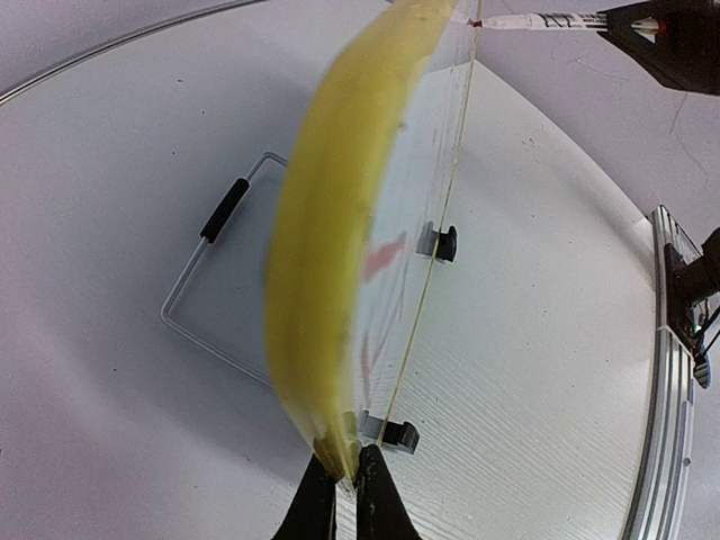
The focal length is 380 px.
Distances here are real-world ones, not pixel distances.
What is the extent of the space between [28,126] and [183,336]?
0.240 m

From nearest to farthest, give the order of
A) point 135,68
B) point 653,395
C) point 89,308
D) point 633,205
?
point 89,308, point 135,68, point 653,395, point 633,205

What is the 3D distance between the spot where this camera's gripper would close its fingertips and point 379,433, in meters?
0.136

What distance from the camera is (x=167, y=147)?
10.67 inches

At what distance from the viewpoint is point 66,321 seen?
185 millimetres

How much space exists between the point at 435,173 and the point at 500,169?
0.092 metres

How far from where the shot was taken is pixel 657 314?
0.415 m

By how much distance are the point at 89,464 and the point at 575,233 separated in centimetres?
51.3

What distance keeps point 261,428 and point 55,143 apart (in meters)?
0.269

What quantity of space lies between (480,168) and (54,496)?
46.5cm

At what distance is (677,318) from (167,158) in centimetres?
64.2

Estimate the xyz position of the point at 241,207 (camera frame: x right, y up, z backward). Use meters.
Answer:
(-0.079, 0.040, -0.268)

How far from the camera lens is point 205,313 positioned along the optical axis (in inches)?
8.72

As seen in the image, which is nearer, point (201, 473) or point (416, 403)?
point (201, 473)

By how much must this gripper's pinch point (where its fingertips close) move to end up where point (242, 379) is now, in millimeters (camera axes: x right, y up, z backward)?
(-63, -16, -116)

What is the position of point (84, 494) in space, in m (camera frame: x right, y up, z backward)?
(-0.142, -0.123, -0.144)

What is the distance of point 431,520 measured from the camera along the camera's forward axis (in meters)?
0.201

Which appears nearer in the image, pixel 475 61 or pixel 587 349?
pixel 587 349

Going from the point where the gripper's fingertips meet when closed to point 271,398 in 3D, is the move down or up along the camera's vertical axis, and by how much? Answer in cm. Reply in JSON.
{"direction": "down", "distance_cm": 2.7}

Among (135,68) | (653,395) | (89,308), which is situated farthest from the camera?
(653,395)

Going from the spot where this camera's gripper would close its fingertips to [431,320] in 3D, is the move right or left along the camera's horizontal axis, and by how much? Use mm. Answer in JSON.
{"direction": "right", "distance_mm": 60}

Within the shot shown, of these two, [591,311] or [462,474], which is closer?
[462,474]

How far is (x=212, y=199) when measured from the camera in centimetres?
26.2

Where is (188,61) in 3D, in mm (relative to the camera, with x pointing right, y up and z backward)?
(-166, 207, -332)

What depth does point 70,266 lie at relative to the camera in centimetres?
20.1

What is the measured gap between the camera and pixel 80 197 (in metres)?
0.225

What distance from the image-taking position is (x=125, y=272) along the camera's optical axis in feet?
0.701
